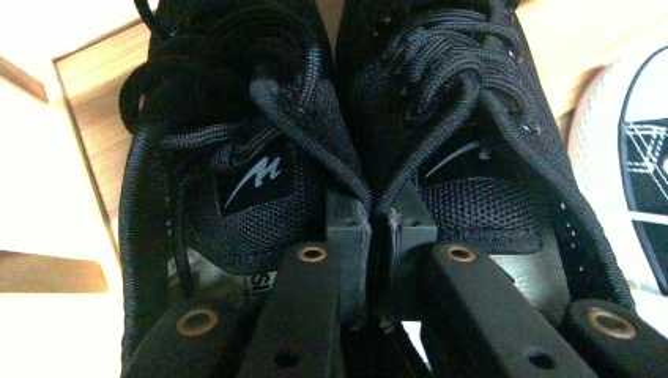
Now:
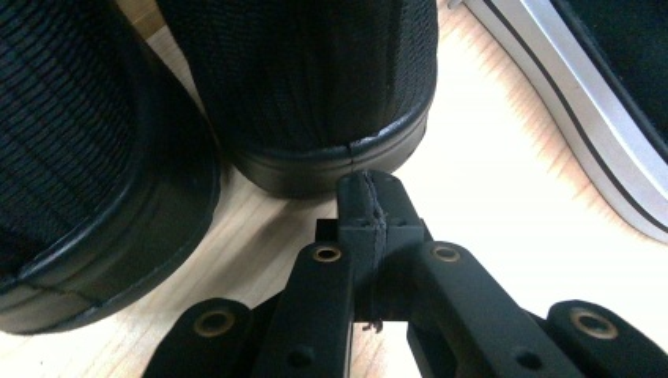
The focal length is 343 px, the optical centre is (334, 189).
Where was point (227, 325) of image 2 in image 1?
on the gripper
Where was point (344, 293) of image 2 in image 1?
on the gripper
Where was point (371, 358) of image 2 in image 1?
out of view
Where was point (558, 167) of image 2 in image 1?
out of view
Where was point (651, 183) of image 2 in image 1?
out of view
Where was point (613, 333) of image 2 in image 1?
on the gripper
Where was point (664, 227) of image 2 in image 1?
out of view
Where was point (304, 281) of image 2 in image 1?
on the gripper
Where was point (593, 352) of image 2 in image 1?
on the gripper
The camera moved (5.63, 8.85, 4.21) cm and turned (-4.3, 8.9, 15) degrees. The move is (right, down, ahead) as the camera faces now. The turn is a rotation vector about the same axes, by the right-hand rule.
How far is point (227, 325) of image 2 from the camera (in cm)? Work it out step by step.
Same point in image 1: it moves with the camera, so can't triangulate
Depth: about 5.9 cm
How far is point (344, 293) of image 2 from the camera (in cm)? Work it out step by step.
Same point in image 1: it moves with the camera, so can't triangulate
Depth: about 6.2 cm
